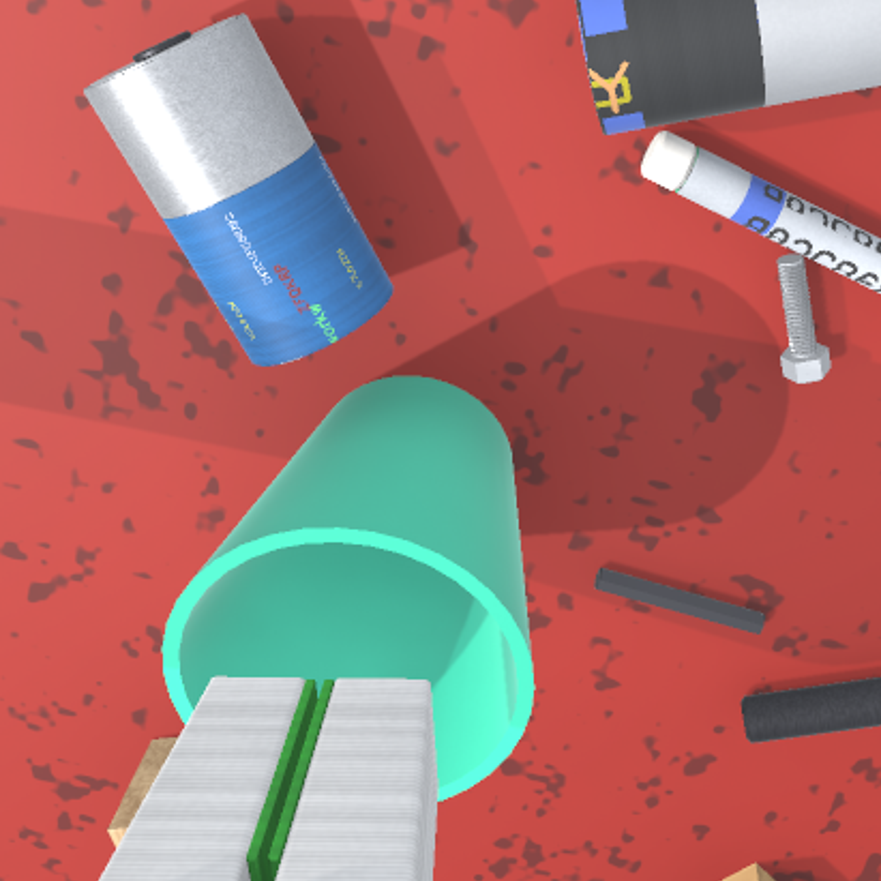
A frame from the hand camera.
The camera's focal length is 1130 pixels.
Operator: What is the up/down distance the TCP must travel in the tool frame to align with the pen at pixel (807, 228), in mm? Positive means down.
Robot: -3
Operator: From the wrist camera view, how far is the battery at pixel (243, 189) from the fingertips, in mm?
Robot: 124
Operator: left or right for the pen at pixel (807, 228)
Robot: right
